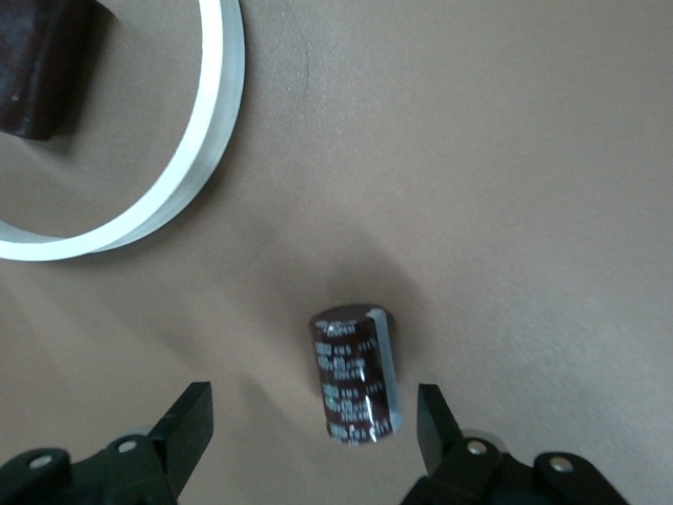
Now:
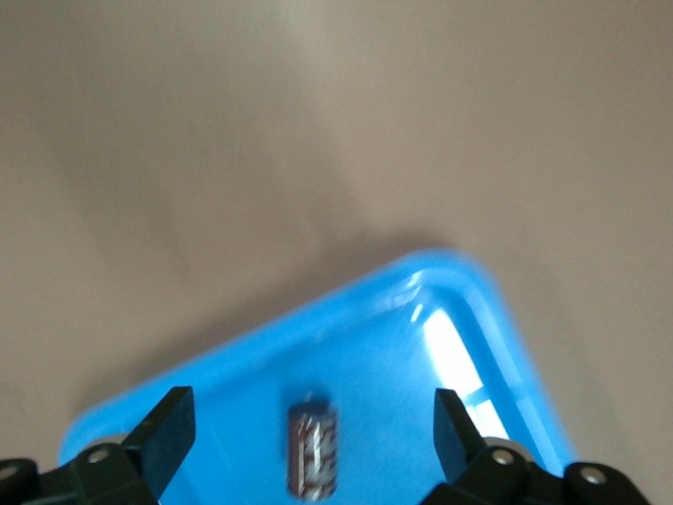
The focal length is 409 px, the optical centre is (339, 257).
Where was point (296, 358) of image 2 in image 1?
out of view
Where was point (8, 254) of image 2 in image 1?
out of view
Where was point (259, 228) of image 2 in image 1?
out of view
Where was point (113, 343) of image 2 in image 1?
out of view
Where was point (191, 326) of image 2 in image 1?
out of view
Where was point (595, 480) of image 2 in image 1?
on the gripper
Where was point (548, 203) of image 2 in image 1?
out of view
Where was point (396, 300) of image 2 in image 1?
out of view
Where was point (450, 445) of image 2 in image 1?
on the gripper
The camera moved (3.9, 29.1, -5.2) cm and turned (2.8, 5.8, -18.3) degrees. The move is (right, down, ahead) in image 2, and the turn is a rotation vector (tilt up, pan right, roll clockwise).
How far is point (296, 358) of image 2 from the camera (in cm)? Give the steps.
Same point in image 1: out of view, so can't triangulate
Estimated depth: about 24.1 cm
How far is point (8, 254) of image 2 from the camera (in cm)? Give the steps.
Same point in image 1: out of view, so can't triangulate
Estimated depth: about 24.4 cm
